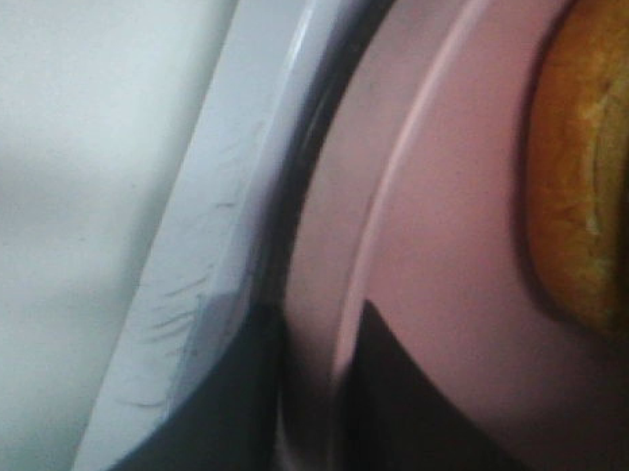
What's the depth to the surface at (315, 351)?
108 mm.
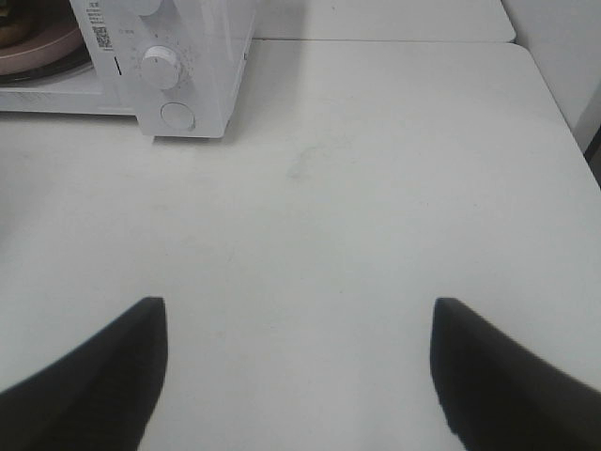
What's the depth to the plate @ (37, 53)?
522 mm.
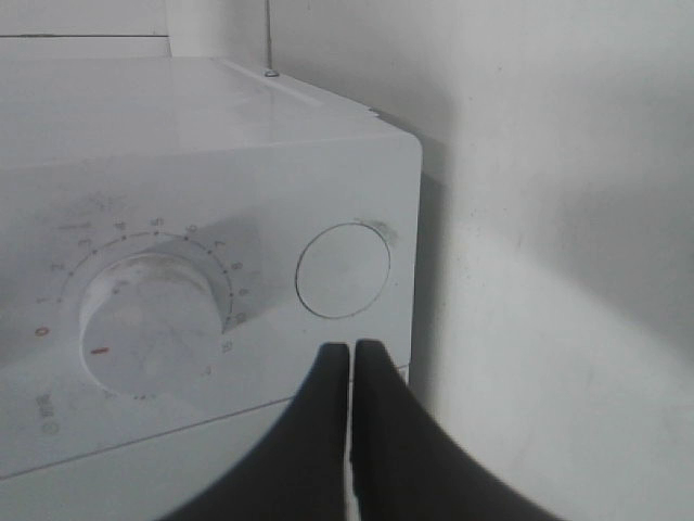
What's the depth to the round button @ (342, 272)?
190 mm.
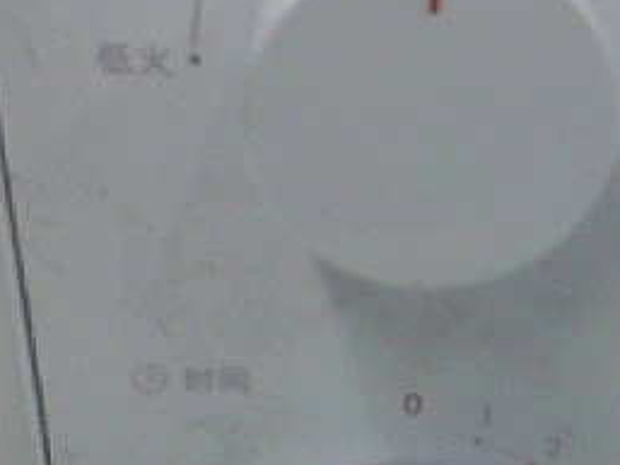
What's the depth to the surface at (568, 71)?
116 mm.
